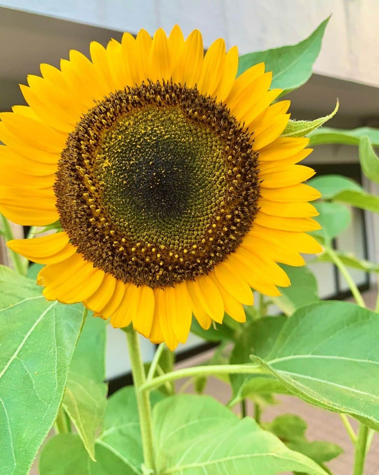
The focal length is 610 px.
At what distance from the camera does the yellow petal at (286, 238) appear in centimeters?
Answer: 30.5cm.
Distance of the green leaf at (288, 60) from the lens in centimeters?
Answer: 35.5cm.
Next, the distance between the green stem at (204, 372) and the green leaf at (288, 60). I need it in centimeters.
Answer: 18.5cm.
